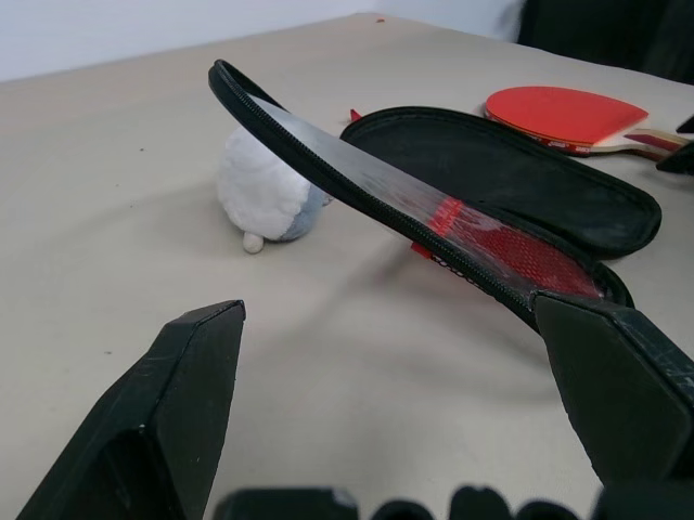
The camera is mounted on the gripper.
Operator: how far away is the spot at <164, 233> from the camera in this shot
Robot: 25.6 cm
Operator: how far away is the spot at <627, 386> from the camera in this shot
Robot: 7.0 cm
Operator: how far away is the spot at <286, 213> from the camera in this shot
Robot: 21.4 cm
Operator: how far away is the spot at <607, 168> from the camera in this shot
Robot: 34.5 cm
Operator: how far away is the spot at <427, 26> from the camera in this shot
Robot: 71.1 cm
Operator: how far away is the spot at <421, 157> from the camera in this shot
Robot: 33.0 cm
